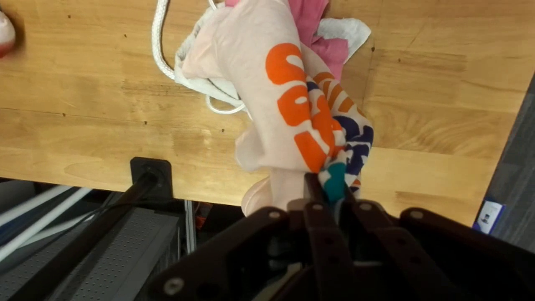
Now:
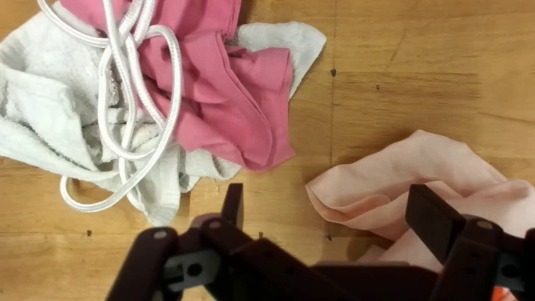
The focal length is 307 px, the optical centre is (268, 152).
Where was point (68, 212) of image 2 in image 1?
[212, 117]
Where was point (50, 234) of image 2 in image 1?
[202, 129]
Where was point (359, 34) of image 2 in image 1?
[393, 25]
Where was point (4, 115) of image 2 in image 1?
[191, 67]
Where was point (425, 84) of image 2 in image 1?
[430, 60]
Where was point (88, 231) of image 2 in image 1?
[222, 129]
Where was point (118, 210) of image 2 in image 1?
[238, 119]
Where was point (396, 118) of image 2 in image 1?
[407, 79]
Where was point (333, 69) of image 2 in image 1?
[373, 47]
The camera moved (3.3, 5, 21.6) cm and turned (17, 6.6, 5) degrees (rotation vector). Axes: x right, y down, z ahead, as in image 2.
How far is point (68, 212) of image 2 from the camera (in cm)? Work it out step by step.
In image 1: (212, 117)
Lens distortion: small
With the camera's turn undone = (212, 117) rotated by (-17, -6.6, -5) degrees = (174, 216)
Parallax in x = 174 - 68 = 106 px
Pixels from centre = 174 - 268 = -94 px
Depth = (focal length * move right - pixels from centre * move ahead) / parallax = (307 * 3.3 - (-94) * 21.6) / 106 = (1013.1 - (-2030.4)) / 106 = 3043.5 / 106 = 28.7 cm
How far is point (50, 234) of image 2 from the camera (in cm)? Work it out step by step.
In image 1: (202, 129)
Lens distortion: small
With the camera's turn undone = (202, 129) rotated by (-17, -6.6, -5) degrees = (164, 230)
Parallax in x = 164 - 50 = 114 px
Pixels from centre = 164 - 268 = -104 px
Depth = (focal length * move right - pixels from centre * move ahead) / parallax = (307 * 3.3 - (-104) * 21.6) / 114 = (1013.1 - (-2246.4)) / 114 = 3259.5 / 114 = 28.6 cm
